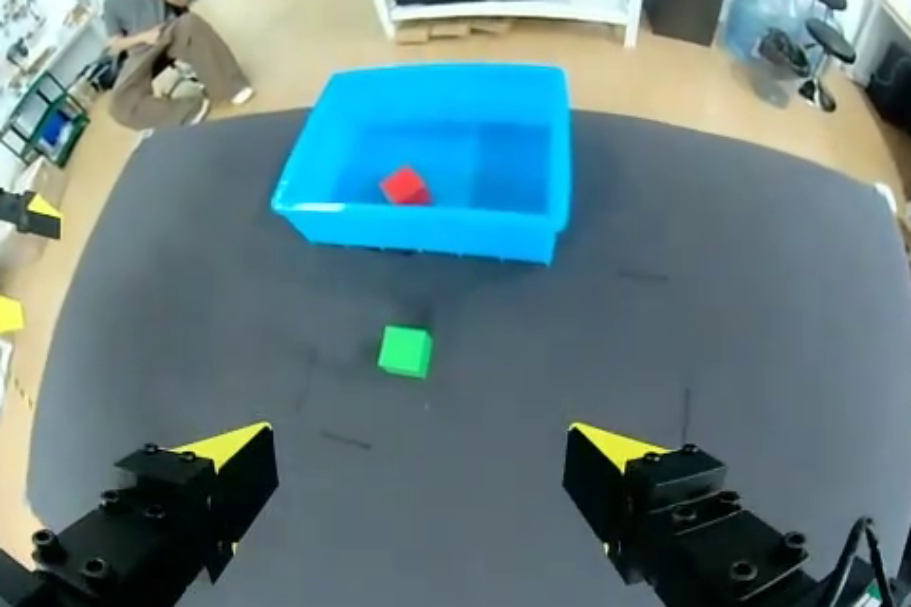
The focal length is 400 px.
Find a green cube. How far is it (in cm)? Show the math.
Pixel: (407, 344)
Opposite edges: (382, 347), (429, 355)
Size in pixels = √((429 - 382)² + (355 - 347)²) = 48 px
Actual size ≈ 3.4 cm
Distance = focal length · actual size / size in pixels = 400 · 3.4 / 48 = 28.3 cm
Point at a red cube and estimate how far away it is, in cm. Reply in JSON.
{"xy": [403, 186], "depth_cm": 33.0}
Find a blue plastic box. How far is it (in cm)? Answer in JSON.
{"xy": [483, 129], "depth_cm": 37.5}
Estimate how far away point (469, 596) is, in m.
0.230
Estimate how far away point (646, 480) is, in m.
0.068
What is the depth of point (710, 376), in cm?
25.4
